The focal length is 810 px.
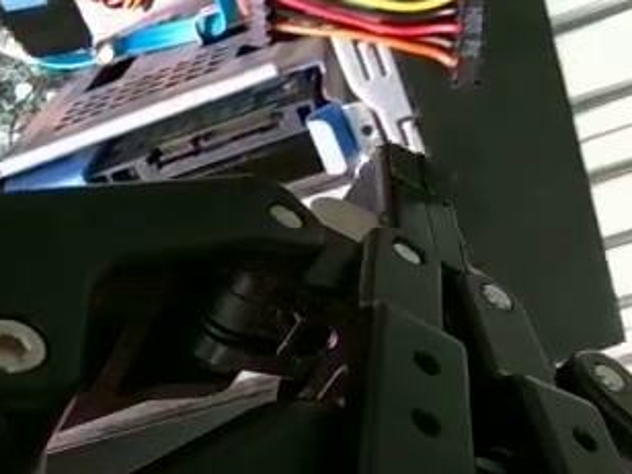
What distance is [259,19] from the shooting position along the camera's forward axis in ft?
0.616

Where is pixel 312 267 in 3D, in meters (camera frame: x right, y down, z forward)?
(0.000, 0.005, 0.118)

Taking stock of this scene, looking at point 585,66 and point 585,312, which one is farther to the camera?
point 585,66

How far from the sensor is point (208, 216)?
0.350 ft

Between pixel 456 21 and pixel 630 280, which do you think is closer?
pixel 456 21

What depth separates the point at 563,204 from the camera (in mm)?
211

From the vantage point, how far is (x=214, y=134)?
229mm

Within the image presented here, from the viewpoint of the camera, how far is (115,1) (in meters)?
0.320

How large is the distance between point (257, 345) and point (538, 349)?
0.042 m

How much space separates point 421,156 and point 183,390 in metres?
0.076

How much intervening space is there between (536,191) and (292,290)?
0.114m

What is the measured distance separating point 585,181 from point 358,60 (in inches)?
2.63

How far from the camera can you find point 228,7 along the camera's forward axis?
0.258m

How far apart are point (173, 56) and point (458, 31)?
0.440ft

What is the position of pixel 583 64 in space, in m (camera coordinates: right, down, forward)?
(0.124, -0.079, 0.372)

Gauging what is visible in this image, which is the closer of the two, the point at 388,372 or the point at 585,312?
the point at 388,372

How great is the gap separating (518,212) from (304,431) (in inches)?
5.52

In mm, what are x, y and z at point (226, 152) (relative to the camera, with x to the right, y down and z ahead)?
(-25, -23, 229)

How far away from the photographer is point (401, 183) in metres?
0.152

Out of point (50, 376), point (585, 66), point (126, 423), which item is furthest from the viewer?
point (585, 66)

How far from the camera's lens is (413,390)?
0.286 ft

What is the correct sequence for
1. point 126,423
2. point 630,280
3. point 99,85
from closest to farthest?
point 126,423, point 99,85, point 630,280

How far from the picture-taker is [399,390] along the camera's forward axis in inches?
3.38
